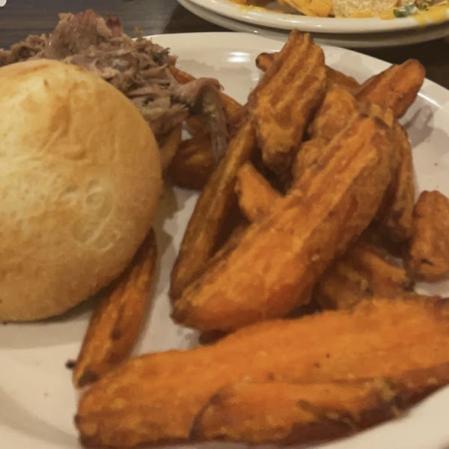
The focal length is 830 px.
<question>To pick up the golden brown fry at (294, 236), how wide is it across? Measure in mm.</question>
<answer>29 millimetres</answer>
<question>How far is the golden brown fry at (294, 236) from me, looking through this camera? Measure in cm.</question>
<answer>31.0 centimetres</answer>
